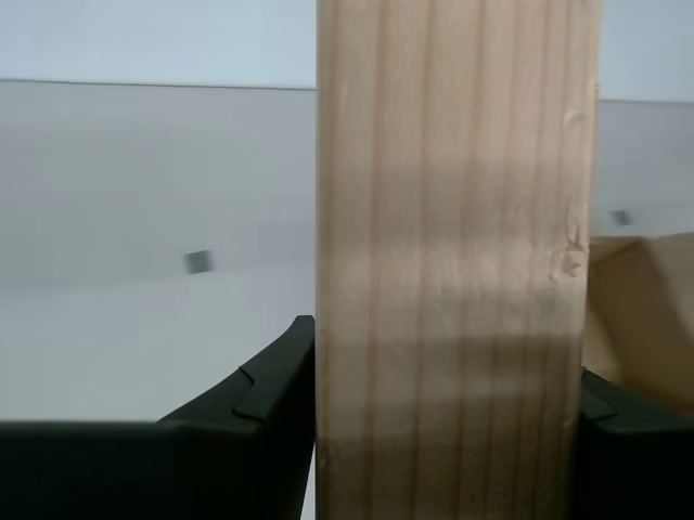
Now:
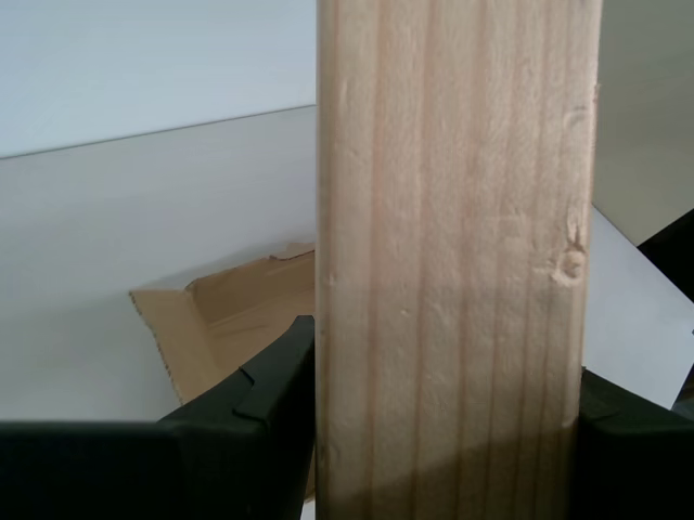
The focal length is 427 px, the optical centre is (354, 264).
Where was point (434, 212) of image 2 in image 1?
moved
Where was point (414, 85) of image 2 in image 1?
moved
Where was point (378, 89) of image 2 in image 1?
moved
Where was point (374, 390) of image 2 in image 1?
moved
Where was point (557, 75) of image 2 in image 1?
moved
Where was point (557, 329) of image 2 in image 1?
moved
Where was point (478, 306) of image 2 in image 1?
moved
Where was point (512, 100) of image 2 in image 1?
moved
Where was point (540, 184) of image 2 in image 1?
moved
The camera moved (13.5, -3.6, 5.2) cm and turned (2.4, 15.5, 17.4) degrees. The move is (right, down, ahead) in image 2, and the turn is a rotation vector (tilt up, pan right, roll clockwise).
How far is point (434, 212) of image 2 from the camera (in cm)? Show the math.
Match in image 1: it moved, so can't triangulate
Depth ≈ 6.4 cm
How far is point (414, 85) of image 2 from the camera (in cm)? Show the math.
Match in image 1: it moved, so can't triangulate
Depth ≈ 6.3 cm
